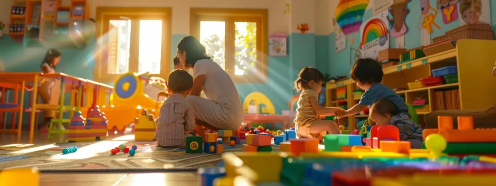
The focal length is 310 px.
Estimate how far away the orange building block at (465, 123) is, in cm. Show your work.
Opposite edges: (457, 122), (473, 122)
Physical size ≈ 5.0 cm
Size in the image = 473 − 457 = 16 px
Distance = focal length × physical size ÷ size in the image = 310 × 5.0 ÷ 16 = 96.9 cm
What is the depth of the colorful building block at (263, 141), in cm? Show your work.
Opposite edges: (252, 139), (271, 141)
Physical size ≈ 9.1 cm
Size in the image = √((271 − 252)² + (141 − 139)²) = 19 px
Distance = focal length × physical size ÷ size in the image = 310 × 9.1 ÷ 19 = 148.5 cm
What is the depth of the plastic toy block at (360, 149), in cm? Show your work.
Opposite edges: (351, 148), (371, 148)
Physical size ≈ 6.1 cm
Size in the image = 371 − 351 = 20 px
Distance = focal length × physical size ÷ size in the image = 310 × 6.1 ÷ 20 = 94.5 cm
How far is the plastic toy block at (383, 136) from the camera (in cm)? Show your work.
Opposite edges: (370, 136), (399, 136)
Physical size ≈ 10.4 cm
Size in the image = 399 − 370 = 29 px
Distance = focal length × physical size ÷ size in the image = 310 × 10.4 ÷ 29 = 111.2 cm
